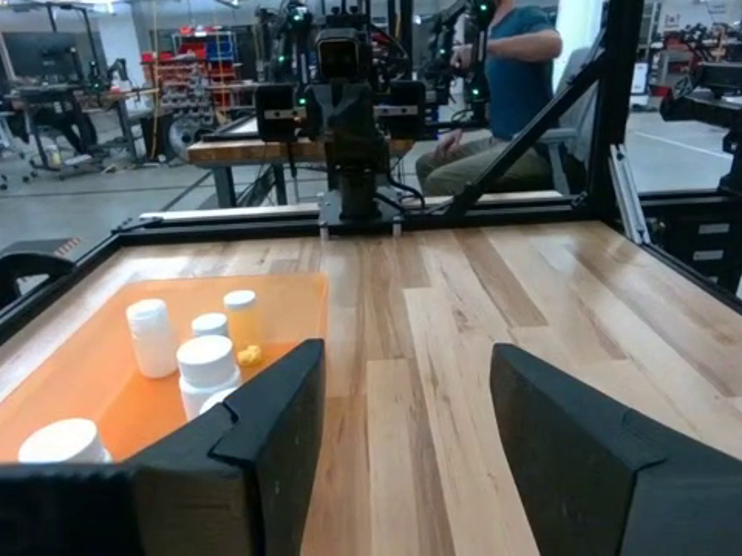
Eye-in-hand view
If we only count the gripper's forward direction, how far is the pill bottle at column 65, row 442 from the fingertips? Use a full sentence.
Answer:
Along the gripper's pointing direction, the pill bottle at column 65, row 442 lies ahead of the fingertips by 4.4 inches.
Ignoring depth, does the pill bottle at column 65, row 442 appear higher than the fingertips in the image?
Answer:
No.
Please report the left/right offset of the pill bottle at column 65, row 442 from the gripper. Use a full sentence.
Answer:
The sideways correction needed to align the end effector with the pill bottle at column 65, row 442 is 6.5 inches to the left.
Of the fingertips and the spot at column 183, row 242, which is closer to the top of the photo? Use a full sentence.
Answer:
The spot at column 183, row 242 is nearer the top of the photo than the fingertips.
